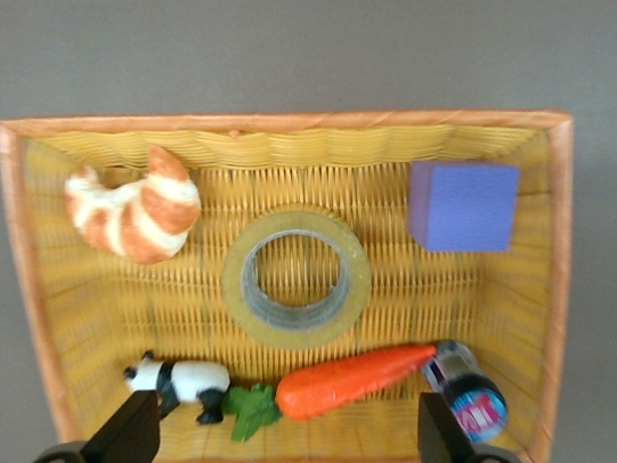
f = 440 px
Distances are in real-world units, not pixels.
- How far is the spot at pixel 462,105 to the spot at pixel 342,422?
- about 28.9 cm
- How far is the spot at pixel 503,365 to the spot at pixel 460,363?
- about 5.1 cm
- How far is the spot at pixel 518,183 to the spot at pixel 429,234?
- about 8.9 cm
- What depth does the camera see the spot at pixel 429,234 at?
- about 31.2 cm
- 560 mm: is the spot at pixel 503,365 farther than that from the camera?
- no
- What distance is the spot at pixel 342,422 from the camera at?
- about 38.4 cm
